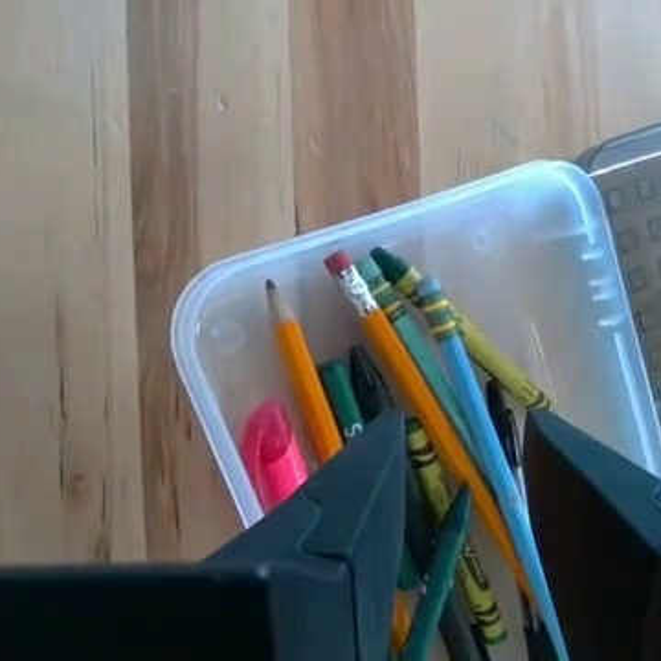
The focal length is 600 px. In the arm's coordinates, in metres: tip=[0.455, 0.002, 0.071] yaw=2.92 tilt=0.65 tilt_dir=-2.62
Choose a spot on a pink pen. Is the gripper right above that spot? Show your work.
Pink pen: pixel (272, 458)
Where the gripper would land: (326, 411)
Gap right in the picture ≈ -0.016 m
Gap up in the picture ≈ -0.012 m
Picture right, in the arm's axes = (cos(yaw), sin(yaw)) = (cos(2.92), sin(2.92)) = (-0.976, 0.220)
Picture up, in the arm's axes = (-sin(yaw), cos(yaw)) = (-0.220, -0.976)
Move = gap right · picture right + gap up · picture up = -0.016 · (-0.976, 0.220) + (-0.012) · (-0.220, -0.976) = (0.018, 0.008) m
Goal = tip + move = (0.455, 0.002) + (0.018, 0.008) = (0.473, 0.010) m
Distance to move = √(0.018² + 0.008²) = 0.01970 m
Lined up (within 0.02 m)? 0.01970 < 0.02, so yes
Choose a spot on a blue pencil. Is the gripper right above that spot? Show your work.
Blue pencil: pixel (436, 305)
Where the gripper would land: (326, 411)
Gap right in the picture ≈ 0.033 m
Gap up in the picture ≈ 0.031 m
Picture right, in the arm's axes = (cos(yaw), sin(yaw)) = (cos(2.92), sin(2.92)) = (-0.976, 0.220)
Picture up, in the arm's axes = (-sin(yaw), cos(yaw)) = (-0.220, -0.976)
Move = gap right · picture right + gap up · picture up = 0.033 · (-0.976, 0.220) + 0.031 · (-0.220, -0.976) = (-0.039, -0.023) m
Goal = tip + move = (0.455, 0.002) + (-0.039, -0.023) = (0.416, -0.021) m
Distance to move = √((-0.039)² + (-0.023)²) = 0.045 m
Lined up (within 0.02 m)? 0.045 ≥ 0.02, so no
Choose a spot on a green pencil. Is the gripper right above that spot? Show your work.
Green pencil: pixel (452, 533)
Where the gripper would land: (326, 411)
Gap right in the picture ≈ 0.039 m
Gap up in the picture ≈ -0.038 m
Picture right, in the arm's axes = (cos(yaw), sin(yaw)) = (cos(2.92), sin(2.92)) = (-0.976, 0.220)
Picture up, in the arm's axes = (-sin(yaw), cos(yaw)) = (-0.220, -0.976)
Move = gap right · picture right + gap up · picture up = 0.039 · (-0.976, 0.220) + (-0.038) · (-0.220, -0.976) = (-0.030, 0.046) m
Goal = tip + move = (0.455, 0.002) + (-0.030, 0.046) = (0.425, 0.048) m
Distance to move = √((-0.030)² + 0.046²) = 0.055 m
Lined up (within 0.02 m)? 0.055 ≥ 0.02, so no
